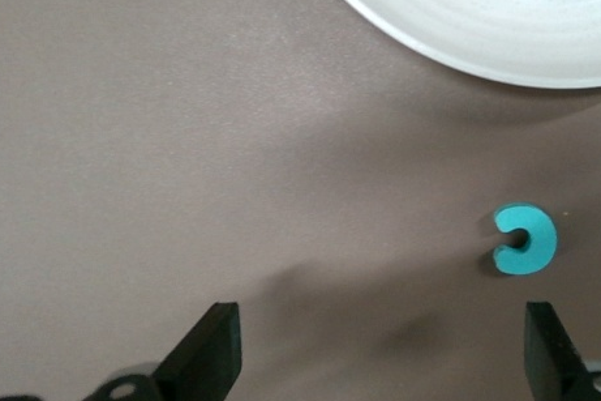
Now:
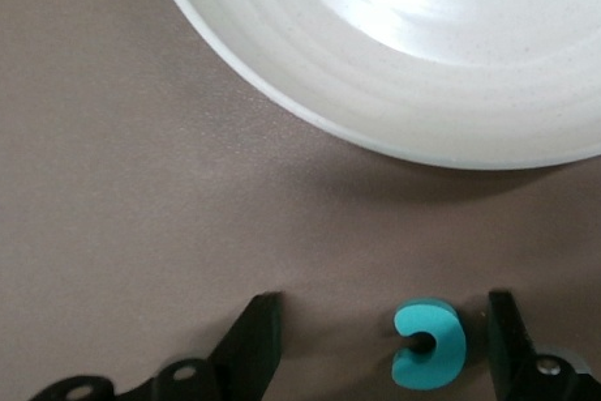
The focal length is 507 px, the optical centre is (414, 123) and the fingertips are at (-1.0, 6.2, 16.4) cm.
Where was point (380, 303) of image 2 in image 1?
[477, 210]
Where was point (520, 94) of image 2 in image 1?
[593, 26]
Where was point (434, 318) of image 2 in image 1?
[528, 216]
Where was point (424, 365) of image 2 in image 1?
[523, 254]
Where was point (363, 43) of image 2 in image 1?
out of view
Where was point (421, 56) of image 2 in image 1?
out of view
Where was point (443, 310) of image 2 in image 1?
[535, 209]
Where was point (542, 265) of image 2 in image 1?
out of view
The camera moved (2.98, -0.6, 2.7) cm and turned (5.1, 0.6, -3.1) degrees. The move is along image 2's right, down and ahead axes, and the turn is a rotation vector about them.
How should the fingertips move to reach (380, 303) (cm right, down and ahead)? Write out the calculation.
Match in image 1: (477, 210)
Lens distortion: small
With the camera's turn undone = (477, 210) rotated by (-5.1, -0.6, 3.1) degrees = (467, 260)
Parallax in x = 467 − 380 = 87 px
Pixels from centre = 467 − 414 = 53 px
Depth = (focal length × move right − pixels from centre × move ahead) / parallax = (507 × 2.98 − 53 × 2.7) / 87 = (1510.86 − 143.1) / 87 = 1367.76 / 87 = 15.7 cm
Right of the camera = (x − centre x) × depth / focal length = (380 − 414) × 15.7 / 507 = -1.1 cm
Down from the camera = (y − centre y) × depth / focal length = (303 − 123) × 15.7 / 507 = 5.6 cm
From the fingertips = (right, down, depth) − fingertips = (-1.1, 5.6, 15.7) − (-1.0, 6.2, 16.4) = (-0.1, -0.6, -0.7) cm
Would closing now pinch that exact spot? yes
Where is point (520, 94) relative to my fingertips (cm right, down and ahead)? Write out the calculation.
Match in image 1: (593, 26)
Lens distortion: small
With the camera's turn undone = (593, 26) rotated by (-5.1, -0.6, 3.1) degrees = (589, 82)
Parallax in x = 589 − 520 = 69 px
Pixels from centre = 589 − 414 = 175 px
Depth = (focal length × move right − pixels from centre × move ahead) / parallax = (507 × 2.98 − 175 × 2.7) / 69 = (1510.86 − 472.5) / 69 = 1038.36 / 69 = 15.0 cm
Right of the camera = (x − centre x) × depth / focal length = (520 − 414) × 15.0 / 507 = 3.1 cm
Down from the camera = (y − centre y) × depth / focal length = (94 − 123) × 15.0 / 507 = -0.9 cm
From the fingertips = (right, down, depth) − fingertips = (3.1, -0.9, 15.0) − (-1.0, 6.2, 16.4) = (4.1, -7.1, -1.4) cm
Would closing now pinch that exact spot? no
